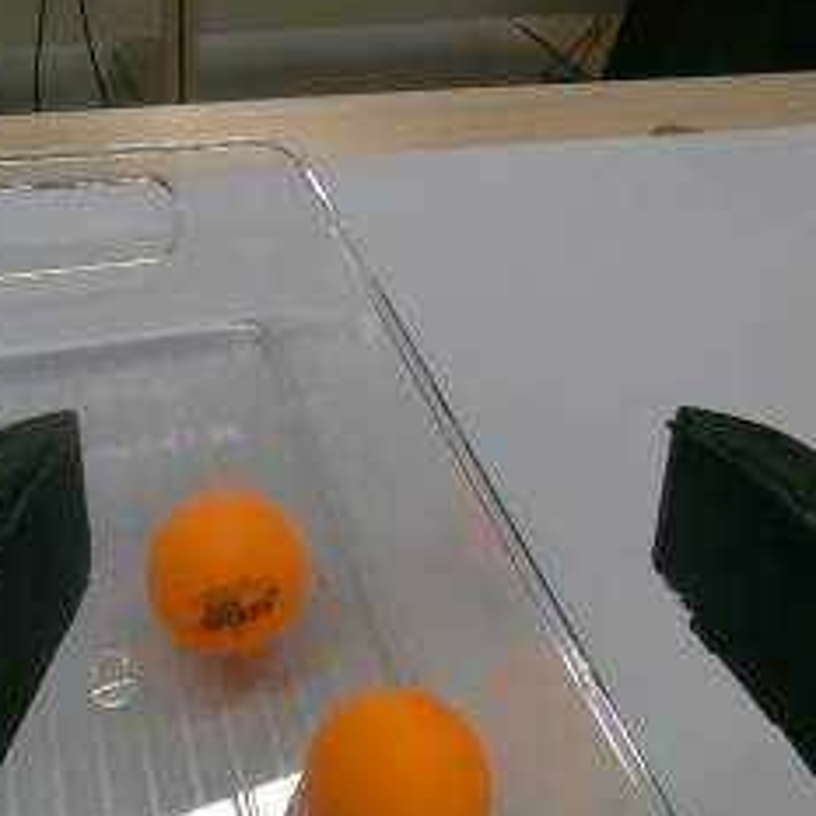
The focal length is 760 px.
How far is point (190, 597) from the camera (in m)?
0.179
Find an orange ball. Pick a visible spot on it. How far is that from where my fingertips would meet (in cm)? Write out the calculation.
Where the fingertips would meet: at (363, 457), depth ≈ 11.4 cm
Orange ball: at (229, 565), depth ≈ 17.9 cm
Ahead = object depth - fingertip depth = 17.9 - 11.4 = 6.5 cm
Right of the fingertips ≈ -2.6 cm
Down from the fingertips ≈ 3.0 cm
Distance = √(ahead² + right² + down²) = √(6.5² + (-2.6)² + 3.0²) = 7.6 cm
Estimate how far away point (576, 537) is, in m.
0.243
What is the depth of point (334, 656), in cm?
20.9
